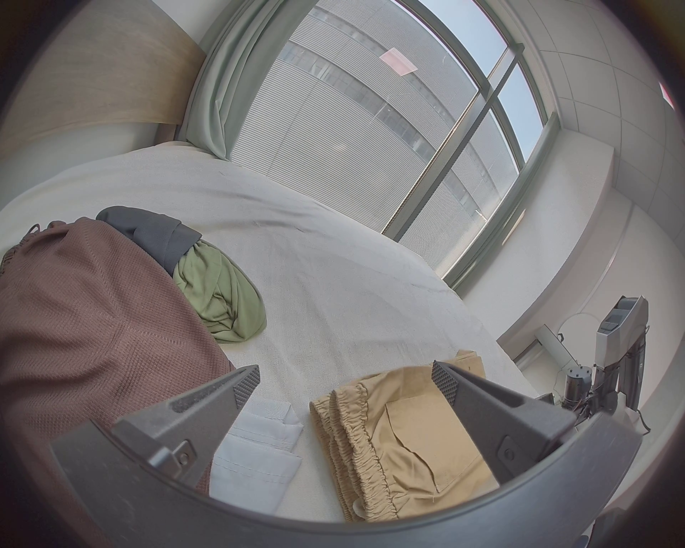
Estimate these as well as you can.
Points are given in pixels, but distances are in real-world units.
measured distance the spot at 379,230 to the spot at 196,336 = 148.1cm
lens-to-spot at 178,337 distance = 12.4cm
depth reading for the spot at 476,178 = 135.8cm
